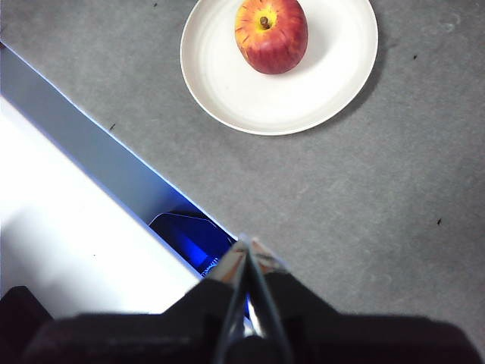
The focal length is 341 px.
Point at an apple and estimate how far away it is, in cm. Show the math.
Location: (272, 34)
Opposite edges: (234, 37), (308, 37)
Span in pixels = 308 − 234 = 74 px
True span ≈ 6.8 cm
Depth = focal length × true span ÷ span in pixels = 341 × 6.8 ÷ 74 = 31.3 cm
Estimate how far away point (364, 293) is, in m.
0.306
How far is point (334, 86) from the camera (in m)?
0.346
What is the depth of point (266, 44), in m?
0.308
